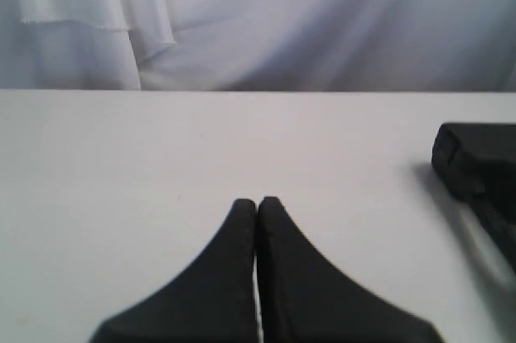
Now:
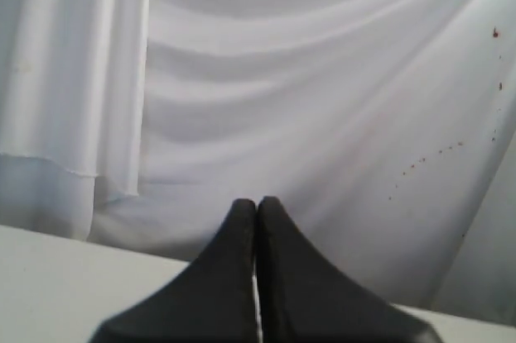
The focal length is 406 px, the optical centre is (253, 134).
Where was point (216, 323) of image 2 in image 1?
on the gripper
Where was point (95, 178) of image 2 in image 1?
[128, 31]
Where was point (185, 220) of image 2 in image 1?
[228, 60]
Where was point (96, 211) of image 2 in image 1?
[142, 69]
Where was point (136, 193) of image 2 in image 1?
[173, 41]
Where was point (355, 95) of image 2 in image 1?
out of view
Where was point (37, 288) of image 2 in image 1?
[99, 127]
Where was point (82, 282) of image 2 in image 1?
[140, 117]
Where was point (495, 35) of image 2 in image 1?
out of view
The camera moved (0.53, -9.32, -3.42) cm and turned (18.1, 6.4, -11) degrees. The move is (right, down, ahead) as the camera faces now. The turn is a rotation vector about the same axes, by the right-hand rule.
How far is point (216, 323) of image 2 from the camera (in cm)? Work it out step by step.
Match in image 1: it moves with the camera, so can't triangulate
Depth: about 5.6 cm
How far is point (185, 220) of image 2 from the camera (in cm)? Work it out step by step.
Match in image 1: (228, 60)
Lens distortion: small
Corrected for the turn = (228, 60) rotated by (-18.1, -6.4, 11) degrees = (185, 181)
Shift in y = 181 - 220 = -39 px
Pixels from centre = 181 - 134 = 47 px
Depth = (focal length * move down - pixels from centre * move ahead) / shift = (406 * (-9.32) - 47 * (-3.42)) / (-39) = (-3783.92 - (-160.74)) / (-39) = -3623.18 / (-39) = 92.9 cm
